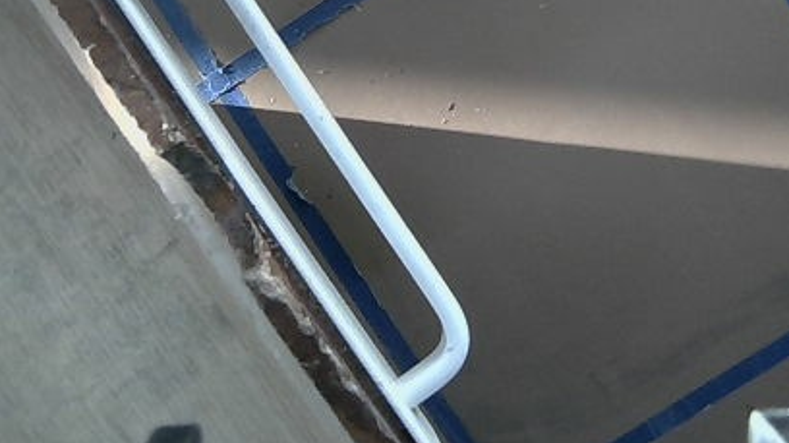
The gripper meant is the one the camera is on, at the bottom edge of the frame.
> Identify whether the handle @ x=333, y=140 is left or right of the gripper in the image. Answer in JSON.
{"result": "left"}
> Measured only along the gripper's pointing direction, how far away from the fingertips is the handle @ x=333, y=140? Use inches. Round it. Answer in JSON.
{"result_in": 4}
> Figure out if the end effector must move up or down in its own image frame to point at the handle @ x=333, y=140. Answer in JSON.
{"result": "up"}
